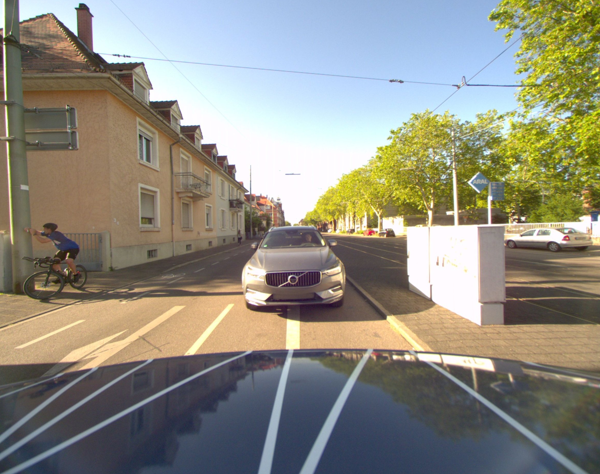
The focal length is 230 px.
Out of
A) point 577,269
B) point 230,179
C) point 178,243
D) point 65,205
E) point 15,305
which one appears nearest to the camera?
point 15,305

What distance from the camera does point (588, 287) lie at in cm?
581

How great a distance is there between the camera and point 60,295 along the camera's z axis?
19.1 ft

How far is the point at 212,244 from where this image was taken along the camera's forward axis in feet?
67.3

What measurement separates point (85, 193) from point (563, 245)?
78.6ft

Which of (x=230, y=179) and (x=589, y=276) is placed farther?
(x=230, y=179)

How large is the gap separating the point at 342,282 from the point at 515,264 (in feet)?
29.4

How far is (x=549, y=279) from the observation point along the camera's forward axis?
6721mm

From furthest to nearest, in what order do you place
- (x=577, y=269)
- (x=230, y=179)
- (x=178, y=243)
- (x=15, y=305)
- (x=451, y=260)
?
(x=230, y=179) > (x=178, y=243) > (x=577, y=269) > (x=15, y=305) > (x=451, y=260)

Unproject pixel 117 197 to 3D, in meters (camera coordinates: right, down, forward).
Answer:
(-7.60, -1.62, 9.41)

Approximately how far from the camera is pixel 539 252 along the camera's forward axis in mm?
15294

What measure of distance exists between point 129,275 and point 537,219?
118 ft

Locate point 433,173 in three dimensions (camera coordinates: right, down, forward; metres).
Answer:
(18.04, -8.62, 32.43)

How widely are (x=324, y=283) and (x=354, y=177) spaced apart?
48017mm

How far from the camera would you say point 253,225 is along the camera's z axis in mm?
39311

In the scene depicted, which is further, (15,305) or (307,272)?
(15,305)

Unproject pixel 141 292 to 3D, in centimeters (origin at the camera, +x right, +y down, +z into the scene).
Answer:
(-472, 163, 679)

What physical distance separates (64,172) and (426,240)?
12.7 metres

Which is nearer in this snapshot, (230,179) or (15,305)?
(15,305)

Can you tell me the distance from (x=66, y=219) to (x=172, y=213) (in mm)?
5061

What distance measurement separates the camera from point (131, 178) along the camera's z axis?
1027 centimetres

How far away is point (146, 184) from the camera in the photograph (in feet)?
37.0

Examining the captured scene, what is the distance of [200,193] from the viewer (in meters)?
15.4
